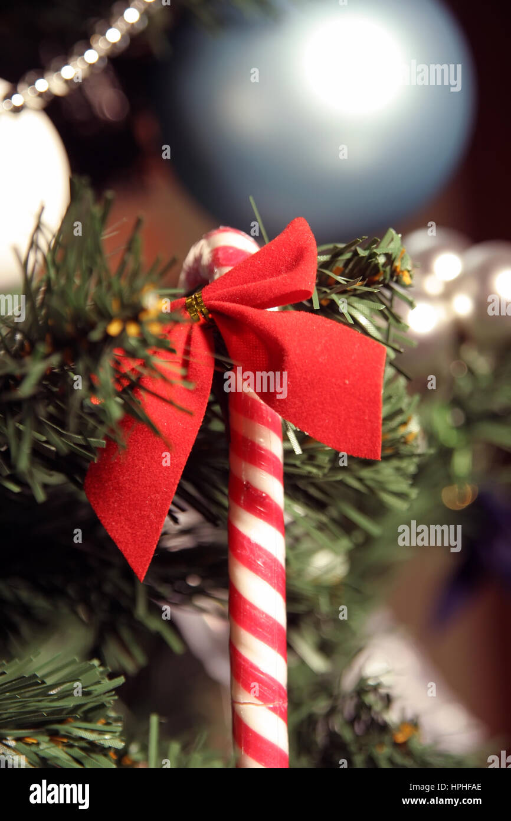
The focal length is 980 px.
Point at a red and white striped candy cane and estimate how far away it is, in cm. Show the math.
Location: (254, 543)
Edge pixels: (225, 231), (270, 764)
Apparent size = √((270 − 225)² + (764 − 231)²) = 535 px
Actual size ≈ 11.0 cm
Depth = focal length × actual size / apparent size = 980 × 11.0 / 535 = 20.1 cm
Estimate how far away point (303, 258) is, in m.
0.188
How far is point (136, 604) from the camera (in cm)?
23.1
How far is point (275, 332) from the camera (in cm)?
18.5
